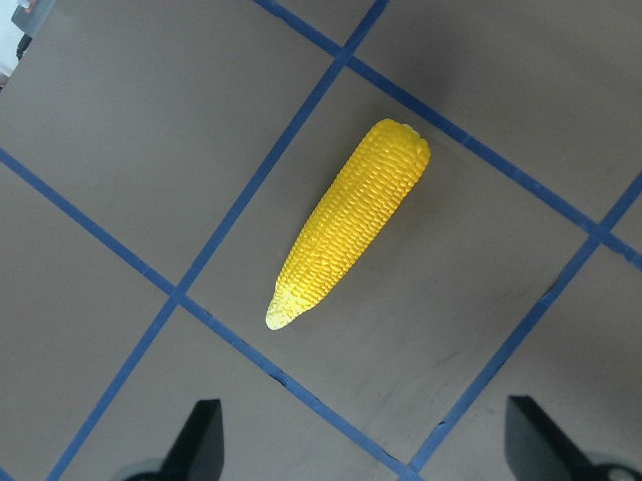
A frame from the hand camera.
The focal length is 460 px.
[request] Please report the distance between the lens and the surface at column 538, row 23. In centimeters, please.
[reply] 34.9 cm
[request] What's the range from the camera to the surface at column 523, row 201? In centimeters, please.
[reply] 35.5 cm
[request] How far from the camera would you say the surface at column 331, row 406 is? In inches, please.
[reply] 15.0 in
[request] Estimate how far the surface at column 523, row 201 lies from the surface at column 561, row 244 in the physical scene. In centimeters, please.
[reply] 4.3 cm
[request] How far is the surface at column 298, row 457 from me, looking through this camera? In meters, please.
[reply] 0.386 m
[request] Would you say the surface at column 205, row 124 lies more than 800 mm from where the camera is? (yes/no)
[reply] no
